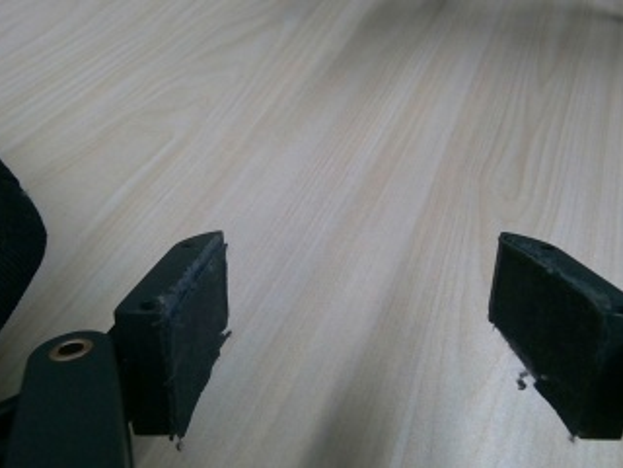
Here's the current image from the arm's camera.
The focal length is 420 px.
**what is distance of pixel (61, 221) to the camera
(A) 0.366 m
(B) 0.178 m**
(B) 0.178 m

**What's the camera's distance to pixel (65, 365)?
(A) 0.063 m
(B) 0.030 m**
(A) 0.063 m

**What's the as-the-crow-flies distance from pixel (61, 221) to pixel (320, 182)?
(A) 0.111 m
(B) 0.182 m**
(A) 0.111 m

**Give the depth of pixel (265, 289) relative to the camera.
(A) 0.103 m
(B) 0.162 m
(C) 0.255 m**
(B) 0.162 m

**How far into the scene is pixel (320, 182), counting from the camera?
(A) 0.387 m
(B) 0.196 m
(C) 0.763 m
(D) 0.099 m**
(B) 0.196 m

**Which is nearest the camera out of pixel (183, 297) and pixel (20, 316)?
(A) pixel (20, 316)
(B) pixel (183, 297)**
(B) pixel (183, 297)

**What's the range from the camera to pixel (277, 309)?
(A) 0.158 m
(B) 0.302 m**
(A) 0.158 m

